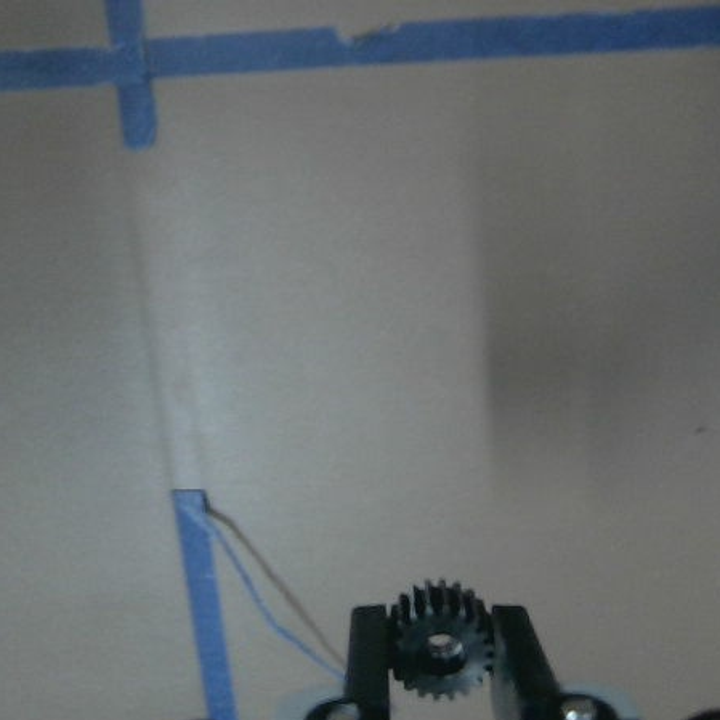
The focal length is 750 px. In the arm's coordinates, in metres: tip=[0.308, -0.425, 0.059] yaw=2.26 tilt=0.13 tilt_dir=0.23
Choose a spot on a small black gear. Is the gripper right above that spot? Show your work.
Small black gear: at (441, 637)
Spot straight below the gripper: (438, 653)
Gap right in the image ≈ 0.000 m
Gap up in the image ≈ 0.005 m
Image right, in the arm's axes = (cos(yaw), sin(yaw)) = (cos(2.26), sin(2.26)) = (-0.636, 0.772)
Image up, in the arm's axes = (-sin(yaw), cos(yaw)) = (-0.772, -0.636)
Move = gap right · image right + gap up · image up = 0.000 · (-0.636, 0.772) + 0.005 · (-0.772, -0.636) = (-0.004, -0.003) m
Target = tip + move = (0.308, -0.425) + (-0.004, -0.003) = (0.304, -0.428) m
Distance to move = √((-0.004)² + (-0.003)²) = 0.005 m
Lined up (within 0.02 m)? 0.005 < 0.02, so yes
